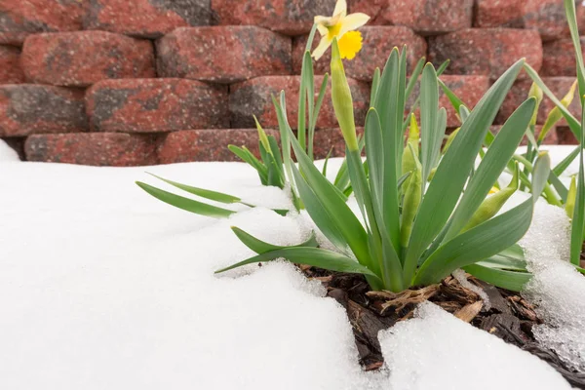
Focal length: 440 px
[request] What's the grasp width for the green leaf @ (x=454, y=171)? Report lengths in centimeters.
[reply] 2.0 cm.
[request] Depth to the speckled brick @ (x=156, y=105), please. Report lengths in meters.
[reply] 1.073 m.
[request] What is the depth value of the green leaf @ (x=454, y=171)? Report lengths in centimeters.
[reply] 28.3 cm.
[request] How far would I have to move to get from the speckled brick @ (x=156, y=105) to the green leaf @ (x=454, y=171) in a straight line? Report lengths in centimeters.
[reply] 92.3 cm.
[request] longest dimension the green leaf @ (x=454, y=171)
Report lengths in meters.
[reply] 0.162 m.
